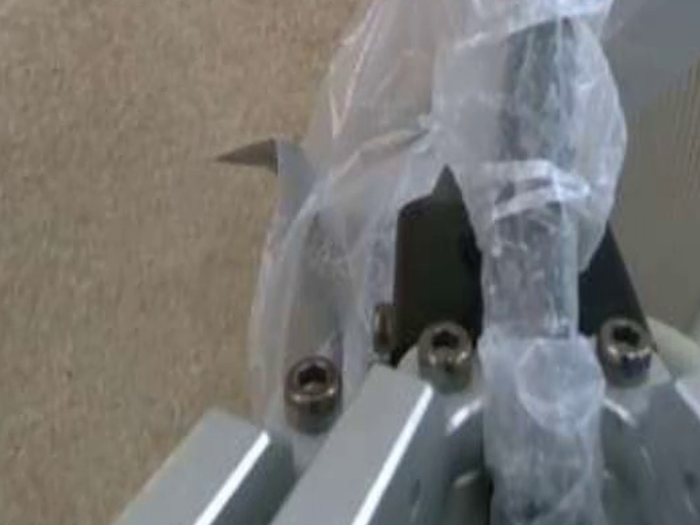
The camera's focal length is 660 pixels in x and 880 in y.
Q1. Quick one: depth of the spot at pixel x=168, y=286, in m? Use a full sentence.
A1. In this image, the depth of the spot at pixel x=168, y=286 is roughly 0.402 m.

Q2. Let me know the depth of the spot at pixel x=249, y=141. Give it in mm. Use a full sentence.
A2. The spot at pixel x=249, y=141 lies at roughly 433 mm from the camera.

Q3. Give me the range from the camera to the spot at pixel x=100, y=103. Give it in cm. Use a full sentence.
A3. Relative to the camera, the spot at pixel x=100, y=103 sits at a depth of 42.1 cm.

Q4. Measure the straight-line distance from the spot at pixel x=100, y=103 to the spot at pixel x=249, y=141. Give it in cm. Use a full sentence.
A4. From the spot at pixel x=100, y=103 to the spot at pixel x=249, y=141 it is 9.1 cm.

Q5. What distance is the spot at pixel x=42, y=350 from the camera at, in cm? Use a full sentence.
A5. Relative to the camera, the spot at pixel x=42, y=350 sits at a depth of 38.1 cm.

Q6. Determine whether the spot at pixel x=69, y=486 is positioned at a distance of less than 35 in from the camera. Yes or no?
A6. Yes.

